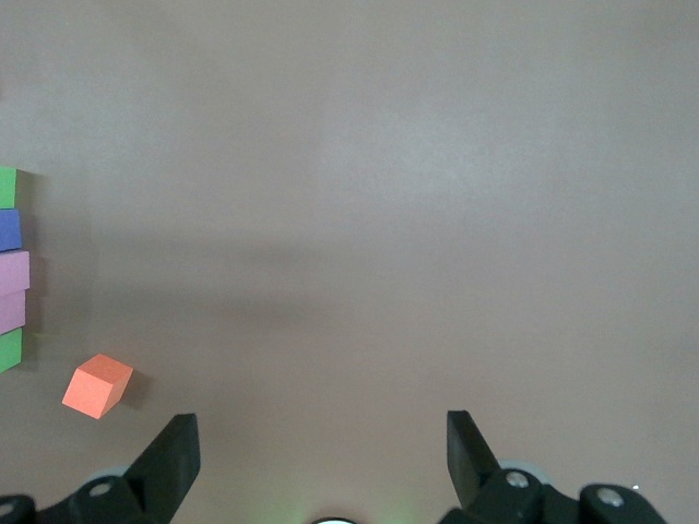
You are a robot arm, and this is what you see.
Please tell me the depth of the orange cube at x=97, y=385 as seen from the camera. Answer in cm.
63.0 centimeters

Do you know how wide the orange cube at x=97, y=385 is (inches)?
3.0 inches

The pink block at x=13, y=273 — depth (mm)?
629 millimeters

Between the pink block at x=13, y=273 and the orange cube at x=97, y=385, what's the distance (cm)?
21.1 centimeters

